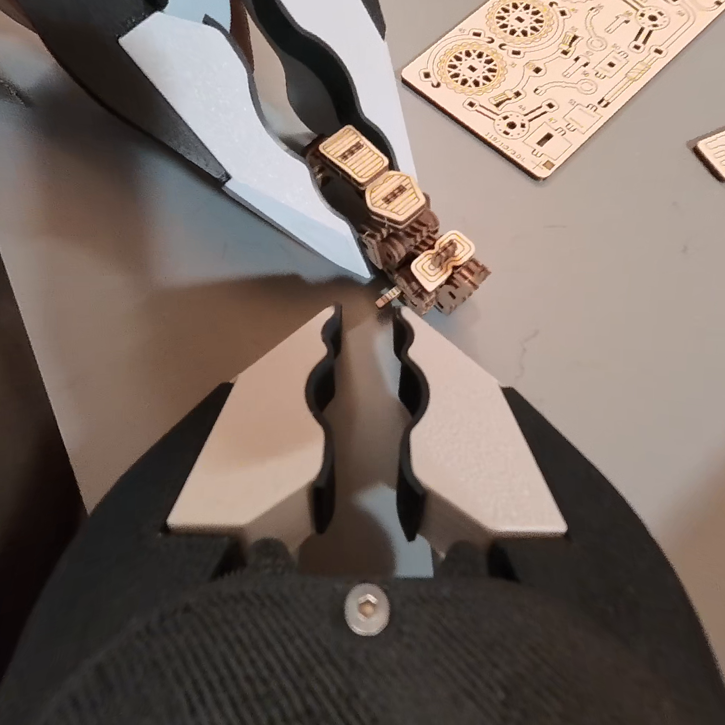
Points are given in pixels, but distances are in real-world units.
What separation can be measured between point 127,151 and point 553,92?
0.209 m

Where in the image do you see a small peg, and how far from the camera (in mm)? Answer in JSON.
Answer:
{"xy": [389, 296], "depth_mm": 150}

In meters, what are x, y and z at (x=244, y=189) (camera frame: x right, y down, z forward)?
(-0.037, -0.056, 0.121)

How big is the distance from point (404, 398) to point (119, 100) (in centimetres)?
11.2

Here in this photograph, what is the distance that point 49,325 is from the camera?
167 millimetres

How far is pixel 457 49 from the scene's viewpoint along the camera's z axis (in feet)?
0.610

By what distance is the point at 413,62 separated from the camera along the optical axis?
185 millimetres

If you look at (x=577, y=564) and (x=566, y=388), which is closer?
(x=577, y=564)

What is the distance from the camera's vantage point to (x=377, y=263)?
150 mm

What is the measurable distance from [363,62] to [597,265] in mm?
120

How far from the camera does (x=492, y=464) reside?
75mm

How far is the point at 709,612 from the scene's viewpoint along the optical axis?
12.9 centimetres

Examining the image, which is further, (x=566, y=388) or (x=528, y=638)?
(x=566, y=388)

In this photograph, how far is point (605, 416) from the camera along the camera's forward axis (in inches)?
5.69

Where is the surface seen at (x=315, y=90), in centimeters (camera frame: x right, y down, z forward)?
(-1.8, -10.6, 14.4)

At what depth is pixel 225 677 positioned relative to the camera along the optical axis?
0.046m

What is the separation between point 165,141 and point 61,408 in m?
0.115

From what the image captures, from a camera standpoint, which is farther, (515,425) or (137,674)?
(515,425)
